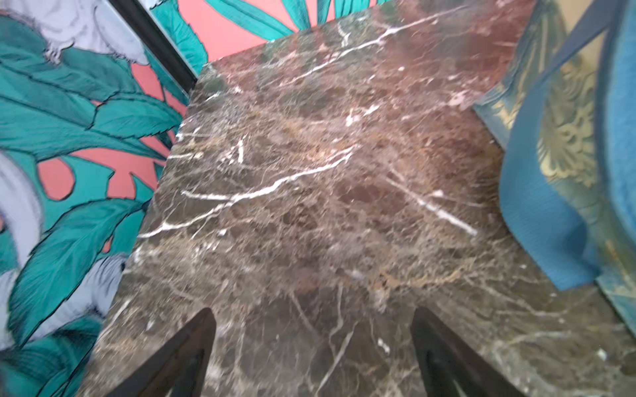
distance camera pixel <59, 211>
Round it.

about 26 cm

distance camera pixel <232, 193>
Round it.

about 27 cm

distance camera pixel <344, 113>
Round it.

about 28 cm

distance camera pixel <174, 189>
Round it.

about 31 cm

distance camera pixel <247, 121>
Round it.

about 33 cm

